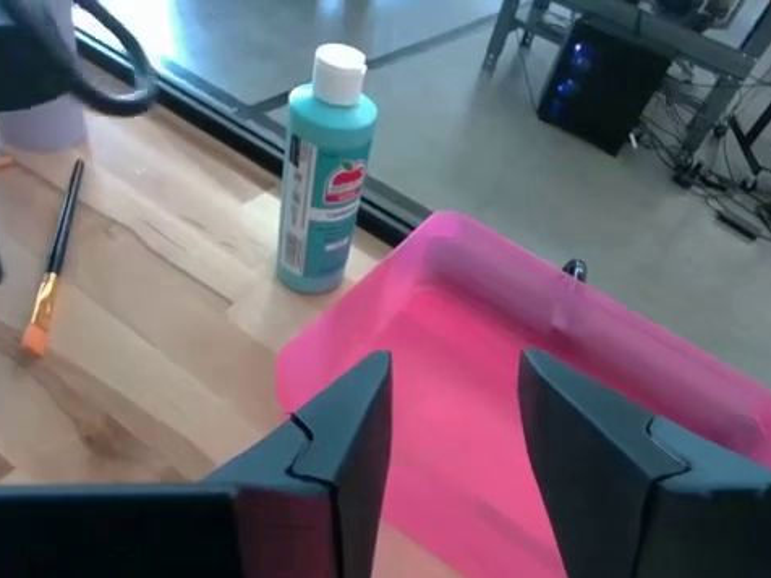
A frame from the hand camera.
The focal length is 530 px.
Input: Sideways distance, fingertips to the blue bottle at 331,123? In millimeters, please.
Output: My estimate is 57 mm to the left.
Input: Find the distance between the orange-tipped brush at 36,334 and the camera. In millimeters, please.
Output: The depth is 296 mm.
Input: What vertical correction in the tool frame aligns the tool tip with the blue bottle at 331,123? In millimeters, please.
Output: Jog 38 mm up.
Input: If the hand keeps moving straight where it points, how far until the fingertips are level with the pink tray at 460,301? In millimeters, please.
Output: Around 273 mm to go.
